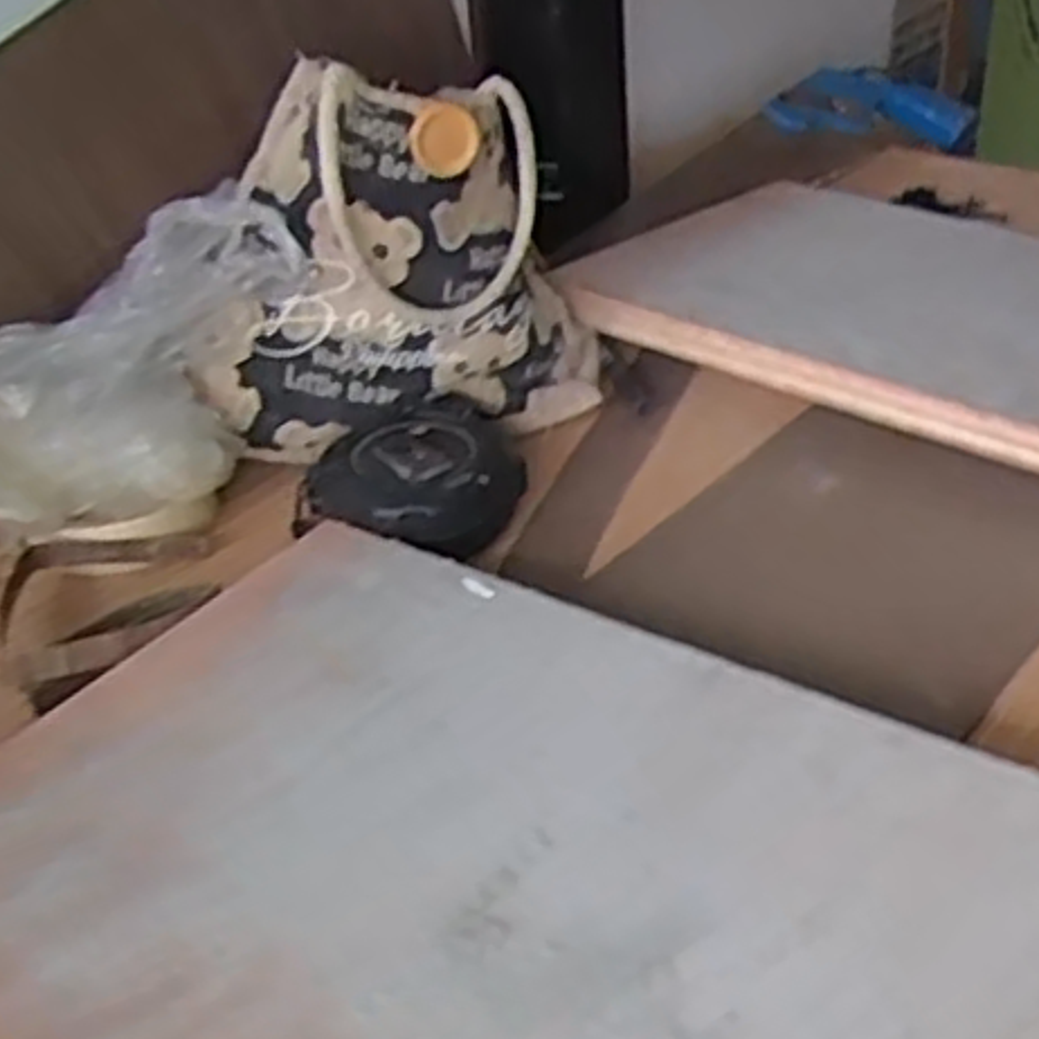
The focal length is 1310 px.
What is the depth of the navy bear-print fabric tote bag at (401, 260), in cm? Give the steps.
Opposite edges: (305, 58), (305, 465)
Physical size: about 18.6 cm
Apparent size = 465 - 58 = 407 px
Depth = focal length * physical size / apparent size = 1310 * 18.6 / 407 = 59.9 cm
